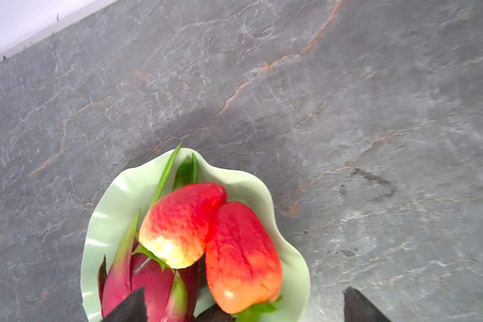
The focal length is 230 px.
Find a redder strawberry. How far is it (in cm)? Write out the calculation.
Location: (241, 255)
Opposite edges: (206, 266), (273, 243)
Size in the image = √((273 - 206)² + (266 - 243)²) = 71 px
Actual size ≈ 5.1 cm
Depth = focal length × actual size / size in the image = 230 × 5.1 / 71 = 16.5 cm
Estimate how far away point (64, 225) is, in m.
0.332
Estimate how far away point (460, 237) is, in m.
0.199
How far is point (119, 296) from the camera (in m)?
0.188
